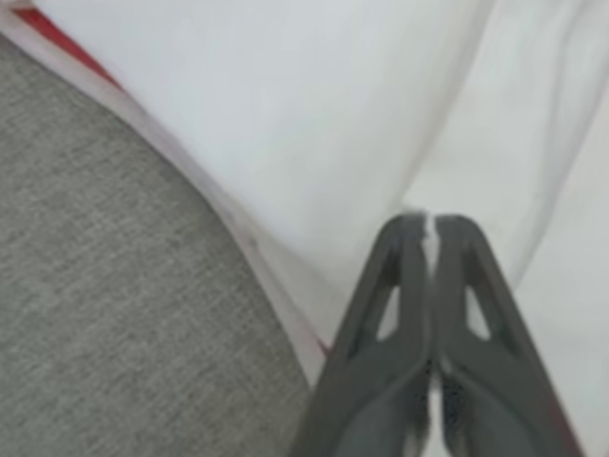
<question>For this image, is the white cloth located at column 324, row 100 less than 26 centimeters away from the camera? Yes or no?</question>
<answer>Yes.</answer>
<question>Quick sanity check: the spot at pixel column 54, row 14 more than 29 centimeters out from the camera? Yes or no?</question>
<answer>No.</answer>
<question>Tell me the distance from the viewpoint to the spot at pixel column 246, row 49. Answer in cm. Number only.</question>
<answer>14.4</answer>
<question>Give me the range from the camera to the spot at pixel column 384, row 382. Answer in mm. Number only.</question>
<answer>78</answer>
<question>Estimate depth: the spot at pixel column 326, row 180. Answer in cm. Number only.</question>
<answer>13.9</answer>
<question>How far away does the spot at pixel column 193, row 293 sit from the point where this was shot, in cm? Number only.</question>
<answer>13.9</answer>
